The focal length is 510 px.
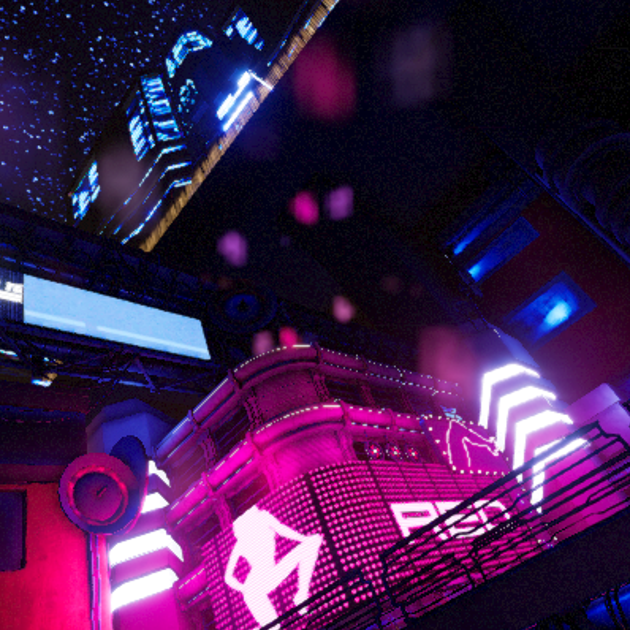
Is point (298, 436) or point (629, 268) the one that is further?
point (629, 268)

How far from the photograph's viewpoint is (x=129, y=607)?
3172 cm

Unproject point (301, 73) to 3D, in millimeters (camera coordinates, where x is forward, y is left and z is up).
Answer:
(60877, 1742, 29992)

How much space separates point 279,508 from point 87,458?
1010 cm

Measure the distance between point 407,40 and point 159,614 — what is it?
185ft

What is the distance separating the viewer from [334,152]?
202 feet

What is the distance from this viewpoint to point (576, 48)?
62.6 metres

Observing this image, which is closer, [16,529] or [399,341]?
[16,529]

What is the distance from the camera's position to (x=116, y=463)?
2682 centimetres

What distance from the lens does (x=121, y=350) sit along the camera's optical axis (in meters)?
32.0

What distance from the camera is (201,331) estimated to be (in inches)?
1511

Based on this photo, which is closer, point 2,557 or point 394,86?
point 2,557

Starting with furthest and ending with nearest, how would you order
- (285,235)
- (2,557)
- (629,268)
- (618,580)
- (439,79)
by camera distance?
(285,235) > (439,79) > (629,268) > (2,557) > (618,580)

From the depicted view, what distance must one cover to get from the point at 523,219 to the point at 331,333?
27.5 meters

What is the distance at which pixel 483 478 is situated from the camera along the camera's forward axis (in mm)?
37063

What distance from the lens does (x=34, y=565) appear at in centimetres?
2256

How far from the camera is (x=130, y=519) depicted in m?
25.3

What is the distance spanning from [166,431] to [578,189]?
40.9 m

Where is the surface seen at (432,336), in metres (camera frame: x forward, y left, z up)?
(61.38, -13.96, -2.37)

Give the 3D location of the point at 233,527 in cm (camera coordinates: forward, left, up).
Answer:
(2849, 454, -1160)

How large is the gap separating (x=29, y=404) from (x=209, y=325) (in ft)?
55.3

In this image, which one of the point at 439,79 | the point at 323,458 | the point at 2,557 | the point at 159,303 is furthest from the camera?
the point at 439,79

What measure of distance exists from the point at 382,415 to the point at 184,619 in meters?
17.4
